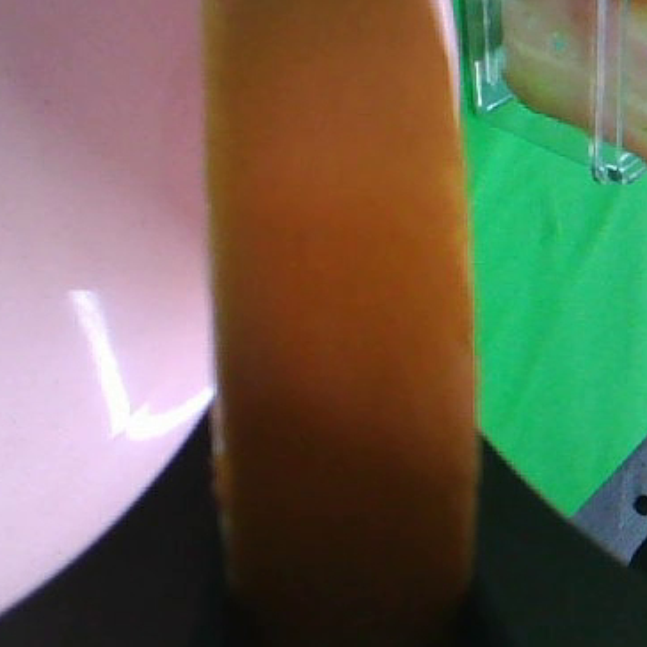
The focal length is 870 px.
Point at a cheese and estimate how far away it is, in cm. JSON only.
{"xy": [347, 441], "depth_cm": 6.5}
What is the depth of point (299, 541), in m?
0.066
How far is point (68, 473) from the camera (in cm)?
18.1
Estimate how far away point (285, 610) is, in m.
0.067
